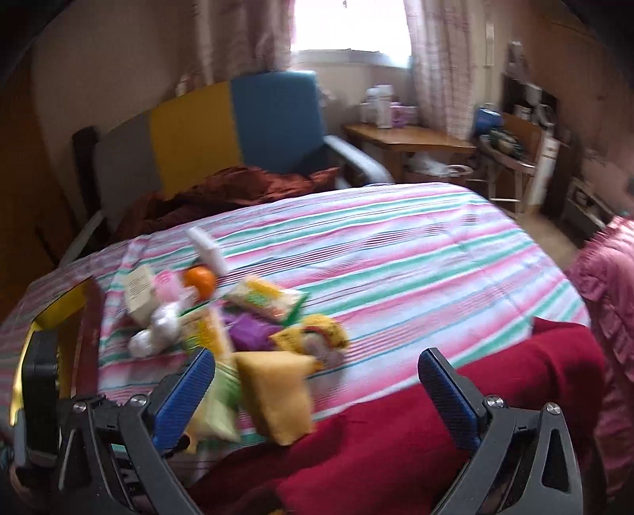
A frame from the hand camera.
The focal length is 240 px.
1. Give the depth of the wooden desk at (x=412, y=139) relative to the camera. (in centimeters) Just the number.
89.8
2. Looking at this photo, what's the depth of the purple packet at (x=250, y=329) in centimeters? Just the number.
26.6
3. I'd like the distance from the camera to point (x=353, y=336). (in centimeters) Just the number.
28.6
